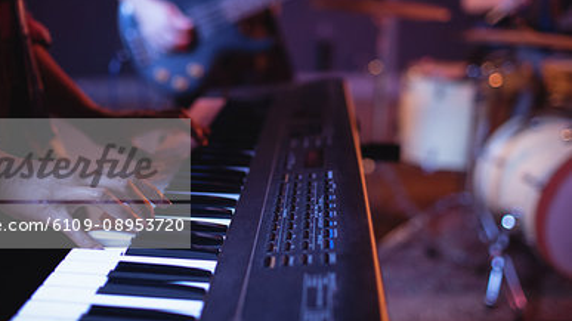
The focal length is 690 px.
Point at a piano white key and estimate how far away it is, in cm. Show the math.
Location: (62, 309)
Endpoints: (21, 309), (189, 314)
Size in pixels = √((189 − 21)² + (314 − 309)²) = 168 px
Physical size ≈ 13.8 cm
Depth = focal length × physical size / size in pixels = 690 × 13.8 / 168 = 56.7 cm
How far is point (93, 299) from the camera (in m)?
0.582
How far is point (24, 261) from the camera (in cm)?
75.6
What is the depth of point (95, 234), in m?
0.657
